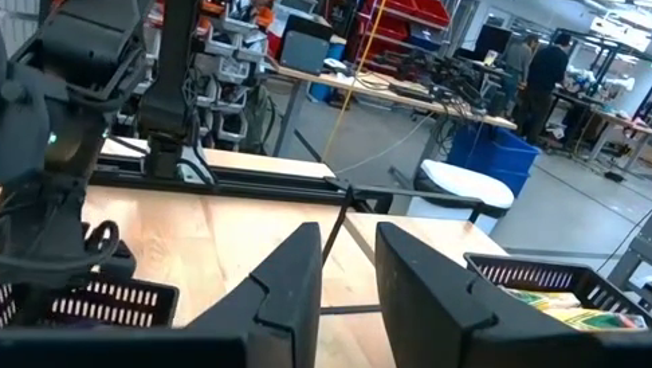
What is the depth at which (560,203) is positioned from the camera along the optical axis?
3885 millimetres

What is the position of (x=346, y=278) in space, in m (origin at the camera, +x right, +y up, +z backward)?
(0.029, -0.135, -0.636)

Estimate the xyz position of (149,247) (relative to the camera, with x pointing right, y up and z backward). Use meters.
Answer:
(-0.227, -0.082, -0.551)

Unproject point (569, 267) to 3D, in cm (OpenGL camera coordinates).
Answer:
(22.7, -7.8, -42.0)

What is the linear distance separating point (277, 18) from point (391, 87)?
0.829 meters

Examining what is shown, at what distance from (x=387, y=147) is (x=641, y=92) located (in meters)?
3.127

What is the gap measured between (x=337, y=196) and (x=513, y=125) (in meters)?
2.582

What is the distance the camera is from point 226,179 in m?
0.742

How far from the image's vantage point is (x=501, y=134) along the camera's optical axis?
3.252m

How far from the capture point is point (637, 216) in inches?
165.43

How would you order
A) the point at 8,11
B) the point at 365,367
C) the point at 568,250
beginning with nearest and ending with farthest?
1. the point at 365,367
2. the point at 8,11
3. the point at 568,250

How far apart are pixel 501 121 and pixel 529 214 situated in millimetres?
892

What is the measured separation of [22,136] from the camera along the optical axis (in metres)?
0.254

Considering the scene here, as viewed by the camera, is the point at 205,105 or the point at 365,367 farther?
the point at 205,105

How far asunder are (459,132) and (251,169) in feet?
8.605

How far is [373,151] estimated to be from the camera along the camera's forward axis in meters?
3.605

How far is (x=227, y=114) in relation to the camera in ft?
7.823

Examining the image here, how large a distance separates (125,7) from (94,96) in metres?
0.089

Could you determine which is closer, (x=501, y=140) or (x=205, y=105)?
(x=205, y=105)

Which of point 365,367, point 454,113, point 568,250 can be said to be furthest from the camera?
point 568,250

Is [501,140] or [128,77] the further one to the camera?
[501,140]

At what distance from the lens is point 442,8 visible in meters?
4.582

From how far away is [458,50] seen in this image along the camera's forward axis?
4.844 meters
